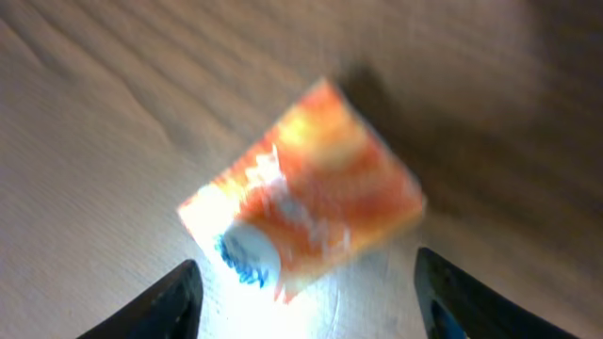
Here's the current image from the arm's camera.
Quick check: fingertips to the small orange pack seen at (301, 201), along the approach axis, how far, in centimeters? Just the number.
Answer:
1.2
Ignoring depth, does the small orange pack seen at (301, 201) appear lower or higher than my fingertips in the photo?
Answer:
higher
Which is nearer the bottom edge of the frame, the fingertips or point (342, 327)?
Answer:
point (342, 327)
